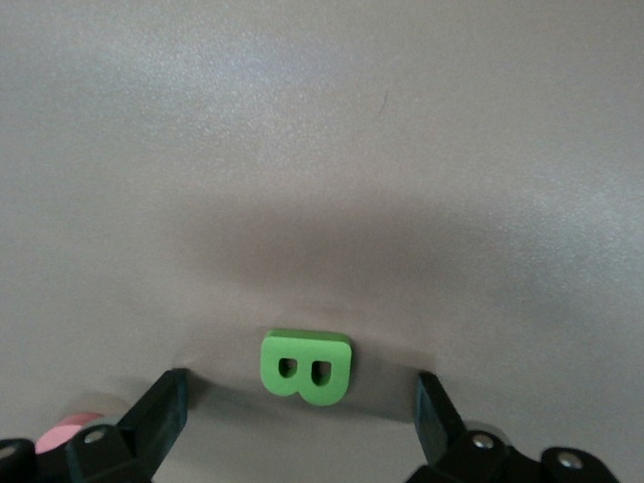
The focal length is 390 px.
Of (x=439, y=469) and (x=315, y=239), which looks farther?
(x=315, y=239)

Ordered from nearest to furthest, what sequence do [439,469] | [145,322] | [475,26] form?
[439,469] → [475,26] → [145,322]

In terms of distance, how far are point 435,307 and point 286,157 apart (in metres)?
0.07

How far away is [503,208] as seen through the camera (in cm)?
13.1

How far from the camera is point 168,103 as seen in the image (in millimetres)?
128

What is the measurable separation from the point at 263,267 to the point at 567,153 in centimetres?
10.9

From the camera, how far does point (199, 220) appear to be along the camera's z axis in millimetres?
135

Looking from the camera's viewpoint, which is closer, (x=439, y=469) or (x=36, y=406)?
(x=439, y=469)

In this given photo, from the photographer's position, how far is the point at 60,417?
0.15 meters

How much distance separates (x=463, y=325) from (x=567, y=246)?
0.04 m

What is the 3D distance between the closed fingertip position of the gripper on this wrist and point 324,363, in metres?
0.03

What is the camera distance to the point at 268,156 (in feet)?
0.43

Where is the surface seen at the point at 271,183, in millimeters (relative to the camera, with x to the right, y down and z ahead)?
(-18, -21, 132)

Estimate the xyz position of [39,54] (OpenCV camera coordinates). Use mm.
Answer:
(-93, -62, 127)

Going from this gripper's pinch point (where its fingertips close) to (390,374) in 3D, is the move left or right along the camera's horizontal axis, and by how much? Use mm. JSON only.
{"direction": "right", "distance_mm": 35}

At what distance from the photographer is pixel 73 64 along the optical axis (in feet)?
0.42

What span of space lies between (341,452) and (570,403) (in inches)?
3.44

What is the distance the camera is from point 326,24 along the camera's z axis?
0.402ft

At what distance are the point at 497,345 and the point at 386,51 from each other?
0.354ft

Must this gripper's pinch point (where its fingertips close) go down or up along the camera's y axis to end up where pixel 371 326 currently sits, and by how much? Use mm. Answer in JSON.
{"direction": "up", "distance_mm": 33}

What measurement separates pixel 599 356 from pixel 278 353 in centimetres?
11.6

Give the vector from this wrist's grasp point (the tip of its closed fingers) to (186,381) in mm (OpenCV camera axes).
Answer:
(-42, -11, -18)

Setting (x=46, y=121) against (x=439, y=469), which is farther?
(x=46, y=121)

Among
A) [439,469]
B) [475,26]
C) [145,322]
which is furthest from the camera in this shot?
[145,322]

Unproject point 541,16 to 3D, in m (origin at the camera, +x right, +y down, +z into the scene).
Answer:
(0.067, -0.071, 0.120)

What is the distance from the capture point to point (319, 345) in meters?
0.14

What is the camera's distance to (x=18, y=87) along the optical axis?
129 mm
